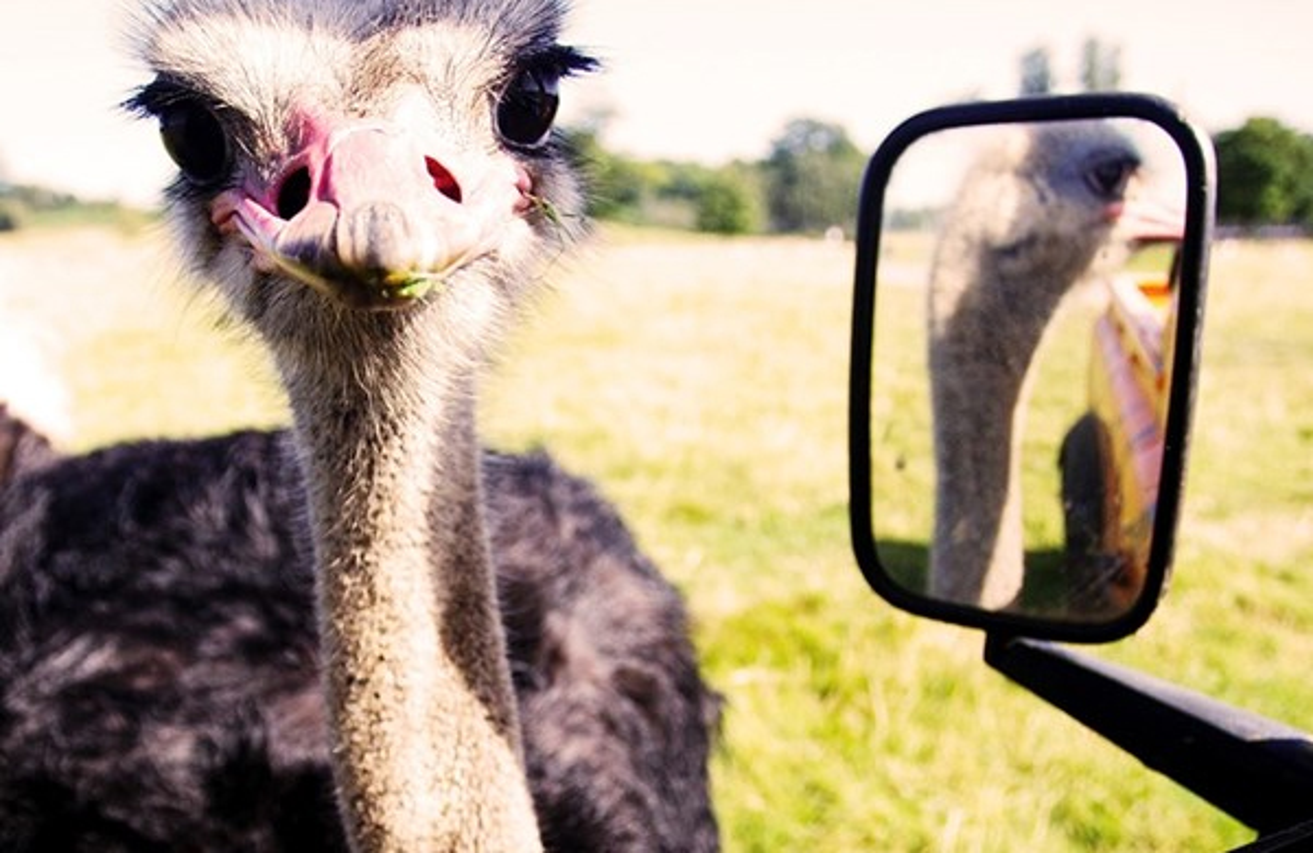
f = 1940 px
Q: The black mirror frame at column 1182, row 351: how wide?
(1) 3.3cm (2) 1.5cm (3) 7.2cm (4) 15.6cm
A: (4) 15.6cm
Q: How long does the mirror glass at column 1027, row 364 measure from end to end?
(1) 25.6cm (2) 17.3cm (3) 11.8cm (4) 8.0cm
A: (1) 25.6cm
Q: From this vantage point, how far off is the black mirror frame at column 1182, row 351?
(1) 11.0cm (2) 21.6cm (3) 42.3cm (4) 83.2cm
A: (4) 83.2cm
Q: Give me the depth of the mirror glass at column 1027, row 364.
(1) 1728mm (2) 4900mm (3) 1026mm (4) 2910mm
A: (3) 1026mm
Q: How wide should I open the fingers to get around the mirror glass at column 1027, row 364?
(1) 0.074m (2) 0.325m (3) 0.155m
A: (3) 0.155m
